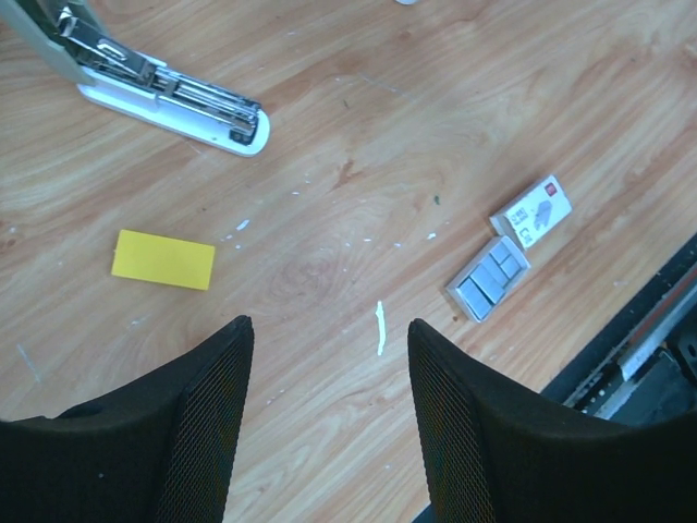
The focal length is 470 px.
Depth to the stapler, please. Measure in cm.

23.5 cm

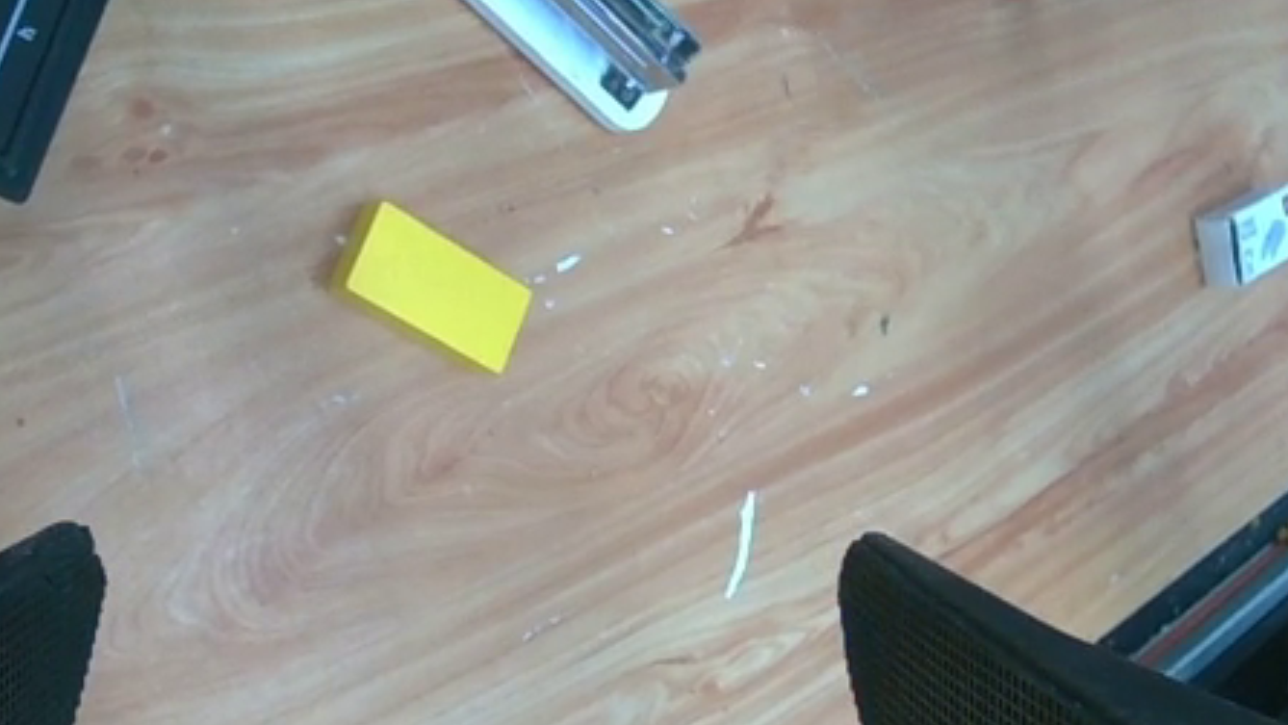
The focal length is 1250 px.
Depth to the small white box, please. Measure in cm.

51.8 cm

